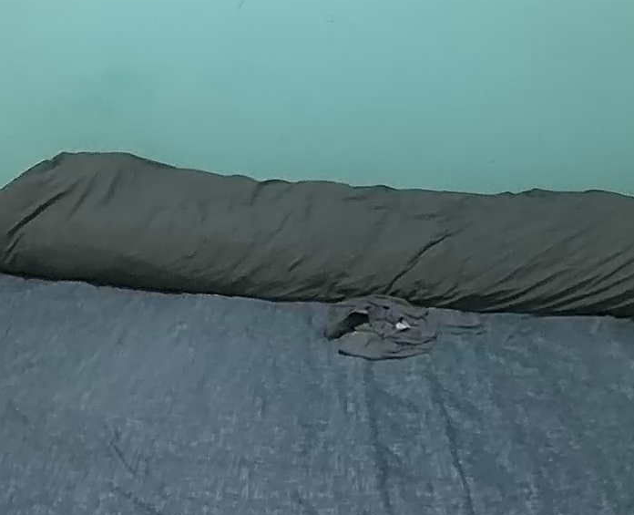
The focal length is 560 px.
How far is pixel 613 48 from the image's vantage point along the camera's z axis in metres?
1.26

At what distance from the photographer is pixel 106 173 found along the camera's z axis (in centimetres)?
122.2

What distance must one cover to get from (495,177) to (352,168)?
36.4 centimetres

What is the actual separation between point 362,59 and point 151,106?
52.8cm

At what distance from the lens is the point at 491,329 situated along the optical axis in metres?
1.06

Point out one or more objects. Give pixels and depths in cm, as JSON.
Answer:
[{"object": "long charcoal rolled duvet", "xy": [359, 246], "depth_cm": 113.8}, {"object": "wrinkled dark-blue bedsheet", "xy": [423, 469], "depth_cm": 69.5}]

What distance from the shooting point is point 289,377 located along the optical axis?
2.897ft

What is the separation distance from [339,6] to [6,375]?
105.3 centimetres

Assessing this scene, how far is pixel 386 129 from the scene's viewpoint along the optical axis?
4.503 feet

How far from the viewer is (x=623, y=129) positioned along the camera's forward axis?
4.370 ft

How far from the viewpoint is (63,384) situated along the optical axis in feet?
2.71

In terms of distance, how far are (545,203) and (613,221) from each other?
167 millimetres

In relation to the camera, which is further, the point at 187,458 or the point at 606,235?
the point at 606,235

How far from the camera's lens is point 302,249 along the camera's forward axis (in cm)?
112.7

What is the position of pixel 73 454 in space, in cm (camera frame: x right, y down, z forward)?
(-33.9, 24.4, 67.9)

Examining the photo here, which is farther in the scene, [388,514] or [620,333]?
[620,333]

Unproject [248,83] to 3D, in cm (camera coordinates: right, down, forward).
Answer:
(-17.9, -42.9, 134.1)
